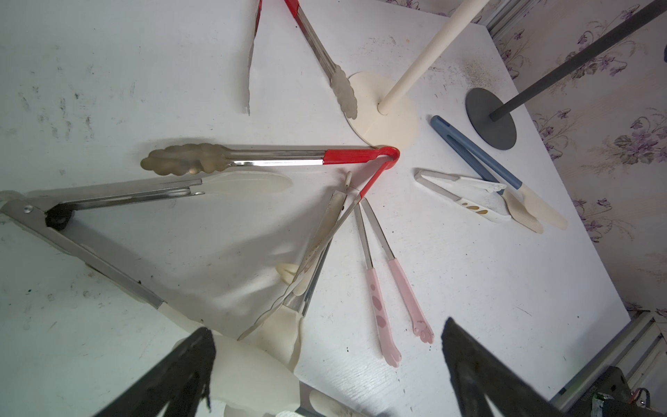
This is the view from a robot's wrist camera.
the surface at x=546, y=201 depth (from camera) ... 48.4 centimetres
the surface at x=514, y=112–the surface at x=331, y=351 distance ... 62.1 centimetres
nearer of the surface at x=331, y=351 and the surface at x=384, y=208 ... the surface at x=331, y=351
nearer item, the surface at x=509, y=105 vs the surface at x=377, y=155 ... the surface at x=377, y=155
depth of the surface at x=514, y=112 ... 54.1 centimetres
